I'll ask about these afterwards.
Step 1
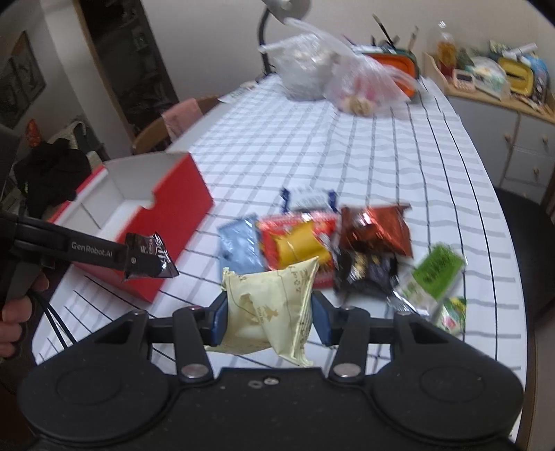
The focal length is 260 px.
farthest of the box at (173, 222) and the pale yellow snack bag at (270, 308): the box
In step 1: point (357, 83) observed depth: 20.1 in
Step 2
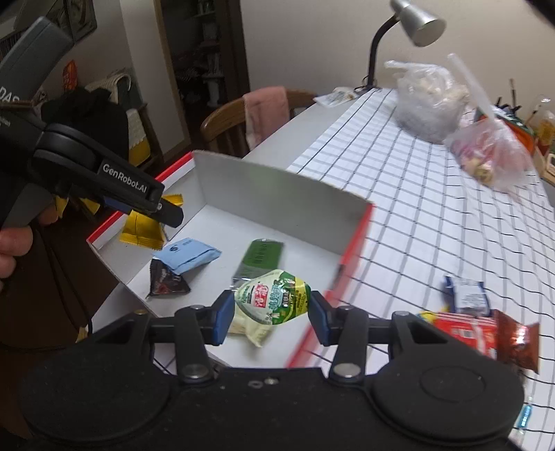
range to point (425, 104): 20.0 in
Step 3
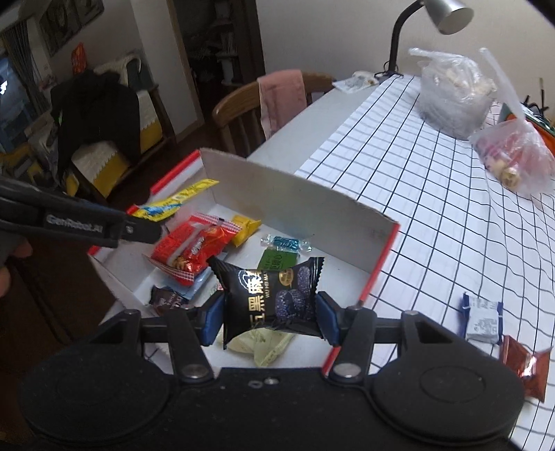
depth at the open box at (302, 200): 11.6 in
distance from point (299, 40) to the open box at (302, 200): 38.5 in
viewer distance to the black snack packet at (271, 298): 4.8 in
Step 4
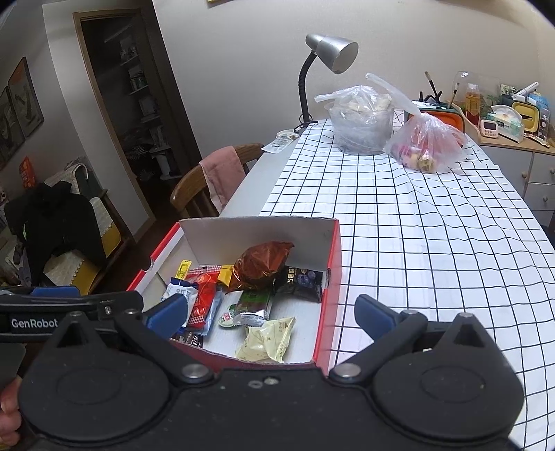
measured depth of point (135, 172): 120.0 in
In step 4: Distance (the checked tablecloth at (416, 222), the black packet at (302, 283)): 10.8 in
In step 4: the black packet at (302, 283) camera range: 14.5 in
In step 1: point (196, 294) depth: 12.6 in
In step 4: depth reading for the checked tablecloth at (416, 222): 17.9 in
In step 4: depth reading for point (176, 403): 1.7 in
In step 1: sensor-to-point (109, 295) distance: 13.7 in
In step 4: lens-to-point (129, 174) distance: 76.9 in
